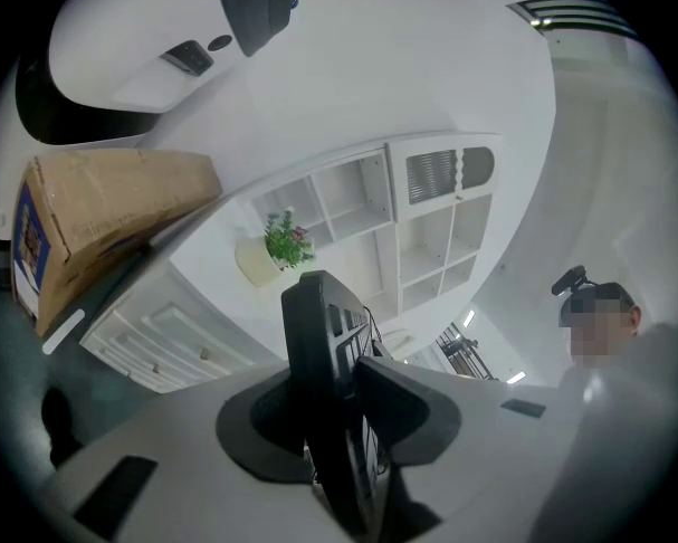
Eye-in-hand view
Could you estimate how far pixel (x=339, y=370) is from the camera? The depth is 2.9 inches.
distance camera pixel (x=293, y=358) I'd estimate 3.0 inches.
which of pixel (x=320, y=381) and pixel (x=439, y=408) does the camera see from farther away It's pixel (x=320, y=381).
